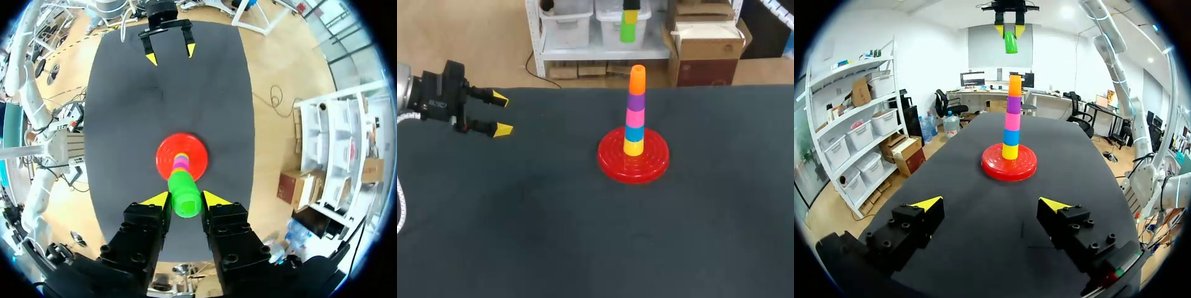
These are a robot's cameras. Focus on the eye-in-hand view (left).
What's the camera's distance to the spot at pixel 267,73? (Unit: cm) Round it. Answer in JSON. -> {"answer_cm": 121}
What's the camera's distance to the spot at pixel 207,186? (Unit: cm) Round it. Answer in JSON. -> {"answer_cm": 47}
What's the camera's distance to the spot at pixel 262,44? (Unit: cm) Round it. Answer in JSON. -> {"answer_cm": 118}
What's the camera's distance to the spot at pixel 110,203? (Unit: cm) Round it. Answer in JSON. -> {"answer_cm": 44}
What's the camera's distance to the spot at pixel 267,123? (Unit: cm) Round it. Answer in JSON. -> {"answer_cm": 126}
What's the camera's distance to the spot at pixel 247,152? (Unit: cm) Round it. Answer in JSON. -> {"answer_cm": 47}
